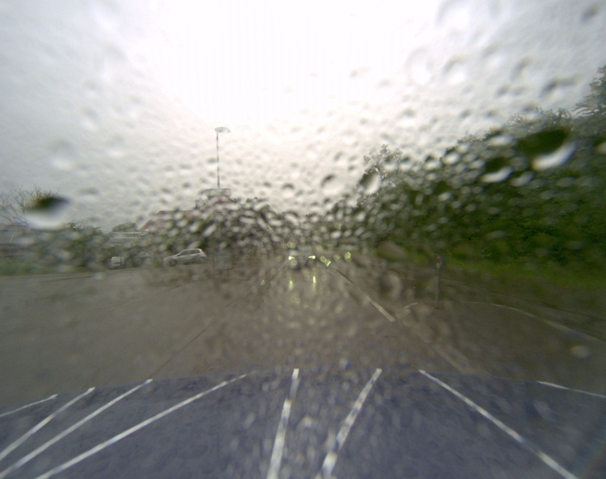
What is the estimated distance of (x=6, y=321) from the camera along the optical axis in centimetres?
538

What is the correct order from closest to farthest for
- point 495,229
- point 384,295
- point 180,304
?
1. point 180,304
2. point 384,295
3. point 495,229

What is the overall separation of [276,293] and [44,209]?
30.8 meters

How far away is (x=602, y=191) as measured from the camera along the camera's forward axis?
8.44m

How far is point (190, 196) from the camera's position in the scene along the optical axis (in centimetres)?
1120

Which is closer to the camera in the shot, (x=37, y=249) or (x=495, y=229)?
(x=495, y=229)

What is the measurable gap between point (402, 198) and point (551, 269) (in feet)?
44.1

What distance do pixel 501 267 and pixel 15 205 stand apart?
4034 cm

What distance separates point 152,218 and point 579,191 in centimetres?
3973

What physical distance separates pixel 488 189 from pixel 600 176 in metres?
4.77

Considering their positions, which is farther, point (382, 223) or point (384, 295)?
point (382, 223)

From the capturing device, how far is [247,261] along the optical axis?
23.6 m

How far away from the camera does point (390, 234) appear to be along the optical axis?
2587cm

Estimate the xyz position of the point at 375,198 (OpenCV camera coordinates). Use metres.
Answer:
(8.85, -5.06, 30.63)

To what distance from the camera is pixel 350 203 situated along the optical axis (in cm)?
6840

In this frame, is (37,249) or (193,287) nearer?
(193,287)

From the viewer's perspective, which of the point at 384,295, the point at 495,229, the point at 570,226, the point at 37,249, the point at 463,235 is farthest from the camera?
the point at 37,249

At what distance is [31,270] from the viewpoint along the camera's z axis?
13.8 metres

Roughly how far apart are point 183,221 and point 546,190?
2825 centimetres

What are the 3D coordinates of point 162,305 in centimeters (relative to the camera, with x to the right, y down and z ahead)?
(-393, 184, 669)

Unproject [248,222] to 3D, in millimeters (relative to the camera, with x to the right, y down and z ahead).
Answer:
(-6231, -1902, 27650)

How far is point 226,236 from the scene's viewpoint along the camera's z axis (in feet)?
93.0

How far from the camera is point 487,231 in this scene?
12180 millimetres
